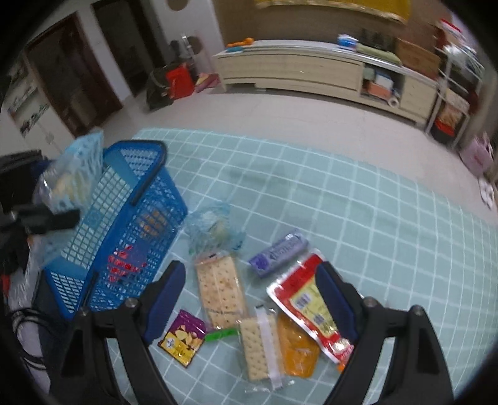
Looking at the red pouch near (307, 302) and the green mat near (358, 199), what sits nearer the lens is the red pouch.
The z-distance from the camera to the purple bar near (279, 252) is 20 centimetres.
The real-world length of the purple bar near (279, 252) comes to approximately 7 centimetres.
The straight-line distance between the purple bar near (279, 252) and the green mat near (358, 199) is 13 centimetres.
